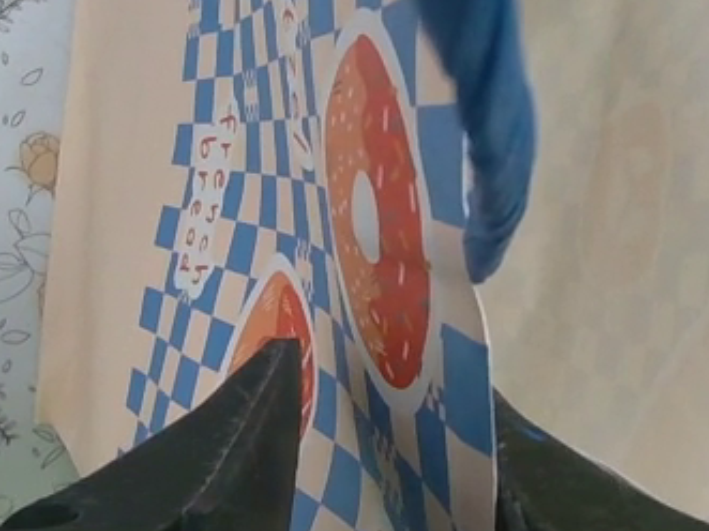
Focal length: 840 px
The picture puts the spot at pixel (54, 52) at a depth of 31.6 cm.
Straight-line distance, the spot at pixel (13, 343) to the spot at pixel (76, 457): 4.9 cm.
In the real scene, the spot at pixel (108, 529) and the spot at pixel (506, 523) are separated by 3.4 cm, point to point.
